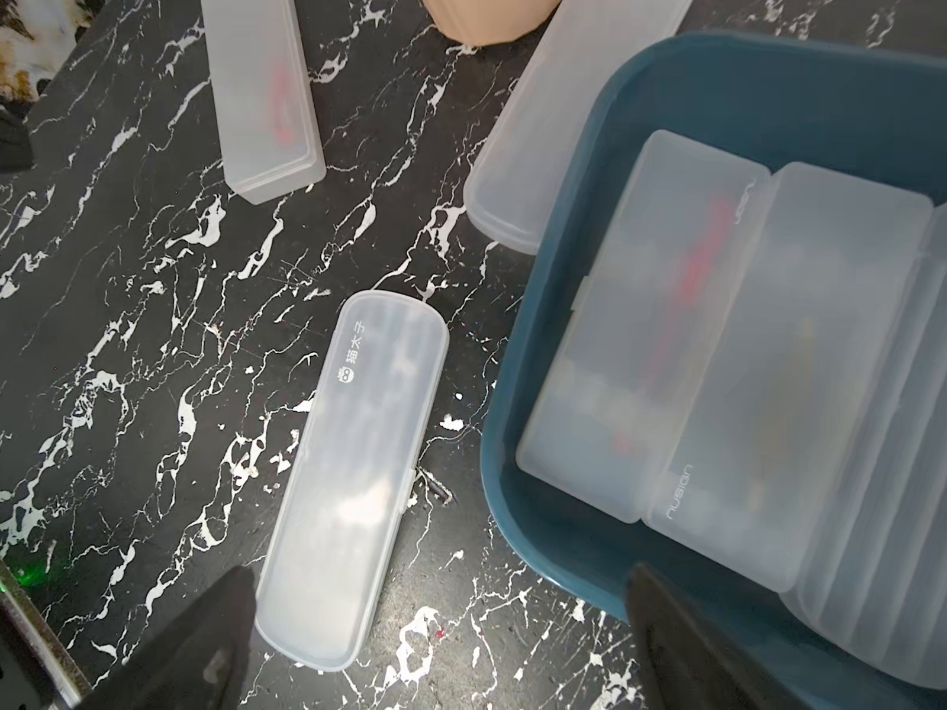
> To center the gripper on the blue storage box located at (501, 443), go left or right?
right
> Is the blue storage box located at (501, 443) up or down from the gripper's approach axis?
down
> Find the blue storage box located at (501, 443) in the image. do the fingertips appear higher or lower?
lower
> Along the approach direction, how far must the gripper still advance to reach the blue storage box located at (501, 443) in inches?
around 3.2 in
